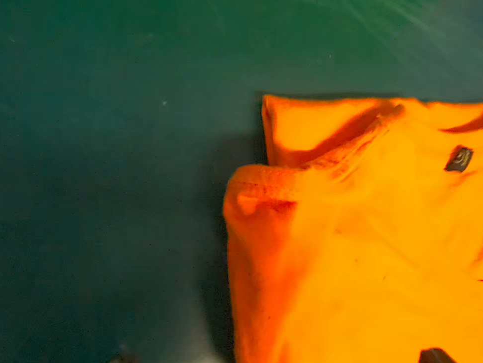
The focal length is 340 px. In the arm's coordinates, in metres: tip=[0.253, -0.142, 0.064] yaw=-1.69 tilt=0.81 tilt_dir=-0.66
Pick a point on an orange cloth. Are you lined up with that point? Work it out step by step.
Orange cloth: at (391, 255)
Spot straight below the gripper: (236, 310)
Gap right in the image ≈ 0.088 m
Gap up in the image ≈ 0.015 m
Image right, in the arm's axes = (cos(yaw), sin(yaw)) = (cos(-1.69), sin(-1.69)) = (-0.119, -0.993)
Image up, in the arm's axes = (-sin(yaw), cos(yaw)) = (0.993, -0.119)
Move = gap right · image right + gap up · image up = 0.088 · (-0.119, -0.993) + 0.015 · (0.993, -0.119) = (0.004, -0.089) m
Target = tip + move = (0.253, -0.142) + (0.004, -0.089) = (0.257, -0.231) m
Distance to move = √(0.004² + (-0.089)²) = 0.089 m
Lined up (within 0.02 m)? 0.089 ≥ 0.02, so no
